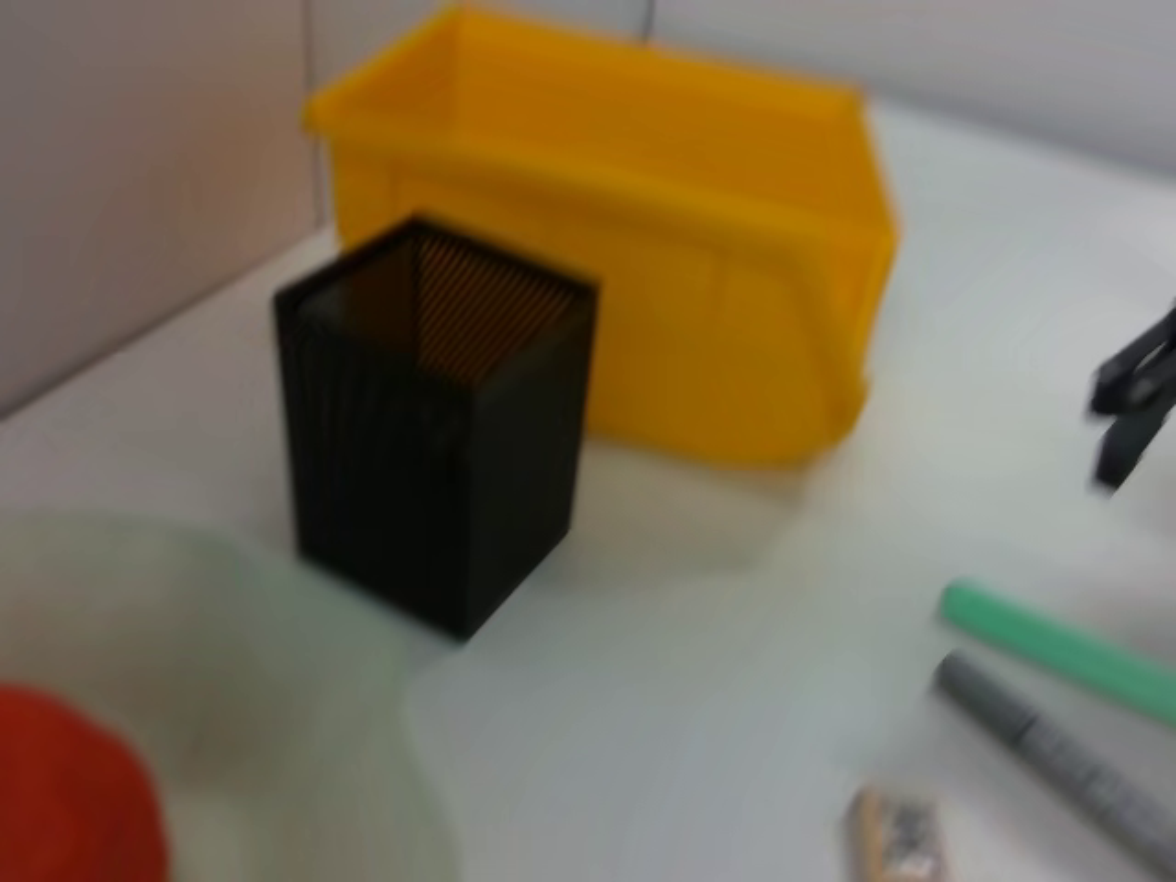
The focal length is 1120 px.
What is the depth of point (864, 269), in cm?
49.1
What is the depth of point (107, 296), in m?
0.458
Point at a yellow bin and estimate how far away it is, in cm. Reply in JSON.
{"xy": [791, 252], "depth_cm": 37.2}
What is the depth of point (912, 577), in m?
0.418
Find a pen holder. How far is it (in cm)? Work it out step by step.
Pixel: (434, 350)
Endpoints: (399, 605), (445, 231)
Size in pixels = sqrt((445 - 399)**2 + (605 - 231)**2) = 377 px
Physical size ~ 12.5 cm
Distance from the camera = focal length * physical size / size in pixels = 1120 * 12.5 / 377 = 37.1 cm
